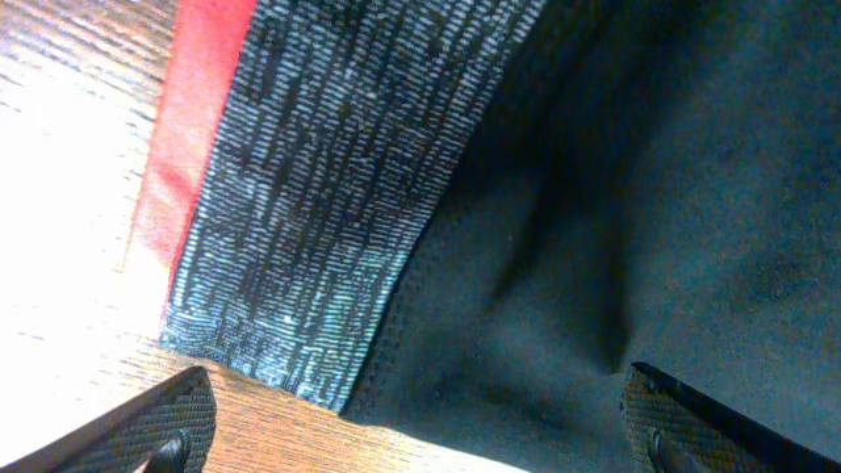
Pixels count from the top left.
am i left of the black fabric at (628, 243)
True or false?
True
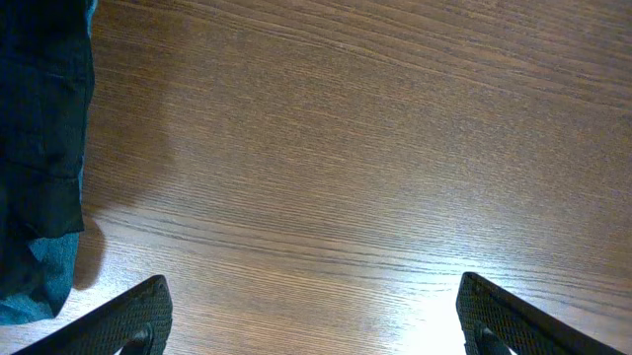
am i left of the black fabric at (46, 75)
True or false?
False
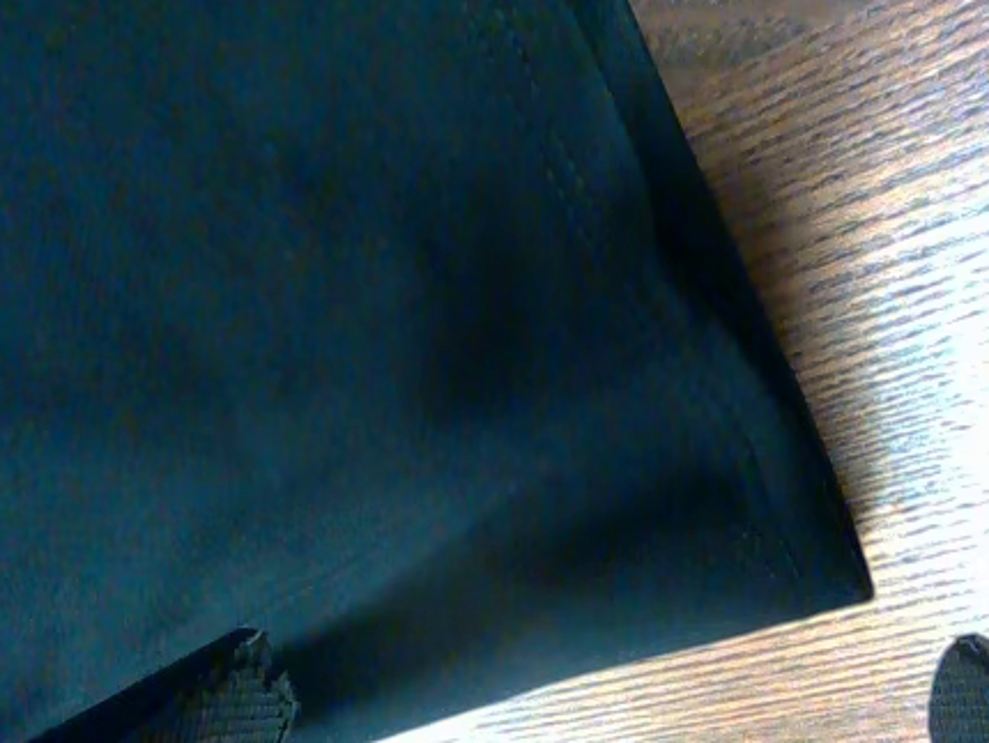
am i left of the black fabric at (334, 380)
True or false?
False
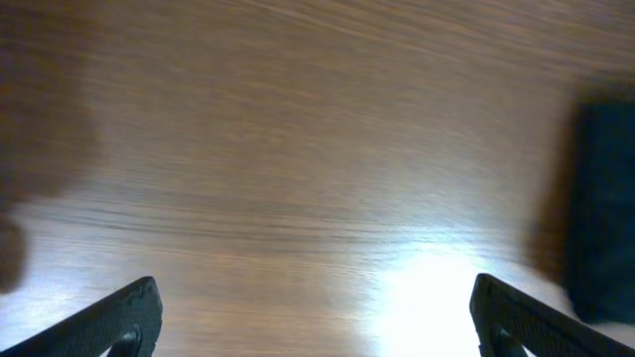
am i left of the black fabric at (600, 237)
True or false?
True
